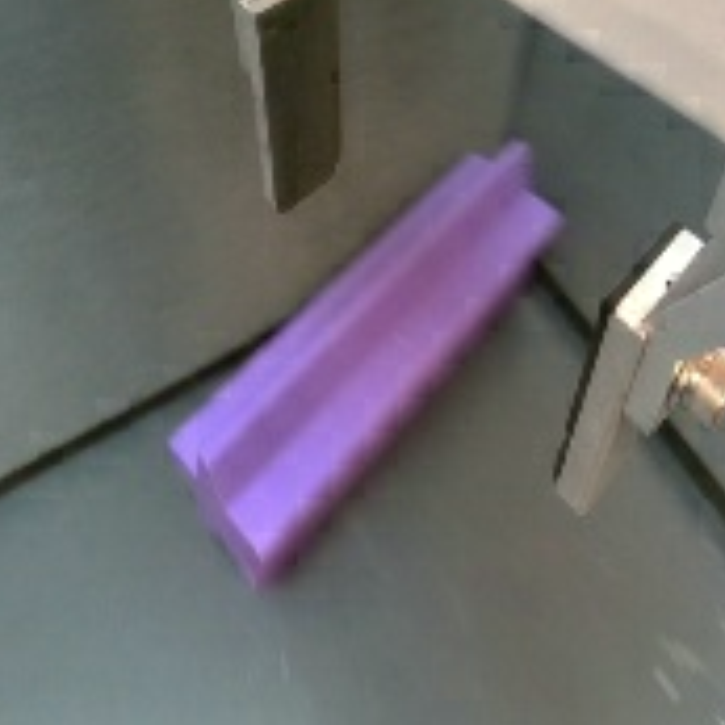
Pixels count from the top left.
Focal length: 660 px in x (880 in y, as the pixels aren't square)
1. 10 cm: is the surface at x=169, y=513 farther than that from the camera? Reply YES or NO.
YES
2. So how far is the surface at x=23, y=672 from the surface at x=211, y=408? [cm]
About 8 cm
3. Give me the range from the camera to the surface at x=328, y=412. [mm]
About 203 mm
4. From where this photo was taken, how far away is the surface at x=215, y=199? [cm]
About 24 cm
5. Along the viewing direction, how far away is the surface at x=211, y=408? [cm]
About 20 cm
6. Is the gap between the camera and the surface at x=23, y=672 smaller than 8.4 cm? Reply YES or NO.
NO
